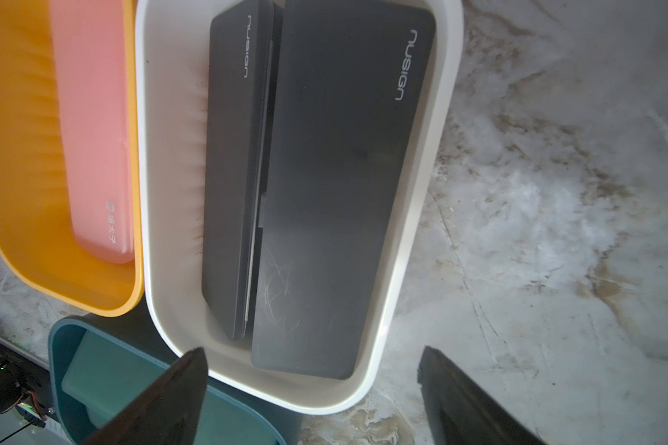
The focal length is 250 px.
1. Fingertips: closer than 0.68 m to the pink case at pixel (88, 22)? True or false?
true
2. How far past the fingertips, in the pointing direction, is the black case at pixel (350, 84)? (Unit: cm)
6.9 cm
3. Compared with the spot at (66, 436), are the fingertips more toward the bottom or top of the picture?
top
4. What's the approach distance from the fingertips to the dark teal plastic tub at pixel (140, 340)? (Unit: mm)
76 mm
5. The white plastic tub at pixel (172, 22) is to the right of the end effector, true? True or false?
false
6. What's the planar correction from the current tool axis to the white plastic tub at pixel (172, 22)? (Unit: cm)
left: 8.3 cm / up: 11.9 cm
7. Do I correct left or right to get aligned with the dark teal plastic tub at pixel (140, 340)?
left
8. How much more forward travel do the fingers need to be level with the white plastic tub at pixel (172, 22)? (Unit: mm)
112 mm
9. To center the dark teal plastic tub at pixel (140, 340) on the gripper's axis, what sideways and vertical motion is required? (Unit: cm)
left: 14.2 cm / down: 8.2 cm
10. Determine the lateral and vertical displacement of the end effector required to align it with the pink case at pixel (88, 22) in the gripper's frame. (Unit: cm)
left: 17.3 cm / up: 12.9 cm
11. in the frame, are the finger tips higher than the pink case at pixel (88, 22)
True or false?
false
